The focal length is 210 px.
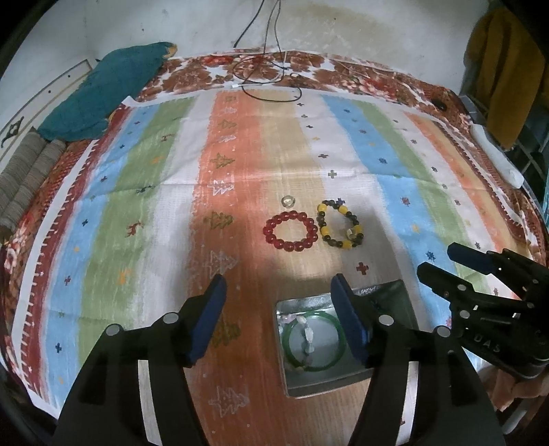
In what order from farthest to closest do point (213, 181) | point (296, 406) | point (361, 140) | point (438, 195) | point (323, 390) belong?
1. point (361, 140)
2. point (438, 195)
3. point (213, 181)
4. point (296, 406)
5. point (323, 390)

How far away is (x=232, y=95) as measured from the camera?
1.720 feet

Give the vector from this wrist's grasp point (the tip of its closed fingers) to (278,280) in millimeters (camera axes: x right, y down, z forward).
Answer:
(1, 32, 125)

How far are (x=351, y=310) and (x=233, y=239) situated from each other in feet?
0.708

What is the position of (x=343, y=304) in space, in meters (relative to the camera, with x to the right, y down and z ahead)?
(0.032, 0.038, 0.094)

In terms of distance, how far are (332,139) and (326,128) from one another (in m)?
0.046

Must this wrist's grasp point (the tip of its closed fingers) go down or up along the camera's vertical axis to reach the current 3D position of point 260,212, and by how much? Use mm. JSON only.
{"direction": "up", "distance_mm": 55}

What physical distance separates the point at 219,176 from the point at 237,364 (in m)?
0.285

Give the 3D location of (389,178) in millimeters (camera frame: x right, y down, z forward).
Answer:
(221, -94, 368)

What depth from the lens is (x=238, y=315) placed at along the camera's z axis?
0.222m

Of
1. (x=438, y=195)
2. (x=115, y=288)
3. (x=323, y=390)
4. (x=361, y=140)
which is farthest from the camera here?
(x=361, y=140)

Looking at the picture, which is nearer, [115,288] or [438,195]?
[115,288]

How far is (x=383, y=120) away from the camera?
54.2 cm

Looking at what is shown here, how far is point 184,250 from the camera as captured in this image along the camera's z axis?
261mm

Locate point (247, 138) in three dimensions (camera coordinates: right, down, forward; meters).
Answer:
(-0.063, -0.182, 0.410)

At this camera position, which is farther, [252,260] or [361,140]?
[361,140]

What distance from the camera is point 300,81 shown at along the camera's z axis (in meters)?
0.633

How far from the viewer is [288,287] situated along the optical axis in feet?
0.828

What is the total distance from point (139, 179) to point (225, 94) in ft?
1.232

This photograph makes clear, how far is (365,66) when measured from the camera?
728 mm

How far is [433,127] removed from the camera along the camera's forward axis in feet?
1.998

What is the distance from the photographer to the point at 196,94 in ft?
1.751

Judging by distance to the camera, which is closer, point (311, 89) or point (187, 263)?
point (187, 263)

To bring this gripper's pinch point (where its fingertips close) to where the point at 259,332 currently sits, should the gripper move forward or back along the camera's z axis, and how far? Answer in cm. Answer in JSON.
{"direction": "forward", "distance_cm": 8.4}

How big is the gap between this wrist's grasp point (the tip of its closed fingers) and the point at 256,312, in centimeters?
12.0

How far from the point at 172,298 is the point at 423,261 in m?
0.368

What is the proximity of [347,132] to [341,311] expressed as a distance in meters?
0.474
